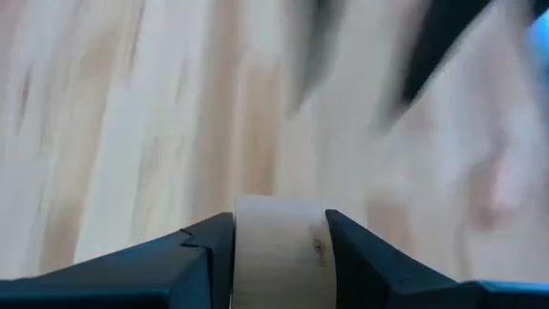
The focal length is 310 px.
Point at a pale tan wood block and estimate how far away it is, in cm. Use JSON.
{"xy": [280, 267], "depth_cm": 8.8}
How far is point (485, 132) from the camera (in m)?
0.346
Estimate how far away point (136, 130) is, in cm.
31.0
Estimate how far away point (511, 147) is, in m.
0.343
